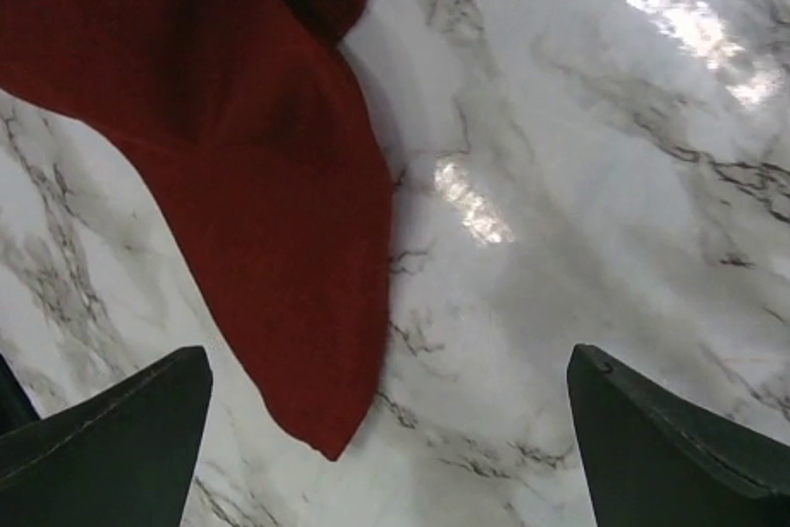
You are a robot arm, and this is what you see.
lateral gap from the fingertips to the cloth at (x=165, y=2) - Left 0.062 m
the cloth at (x=165, y=2) depth along approach from the fingertips - 0.097 m
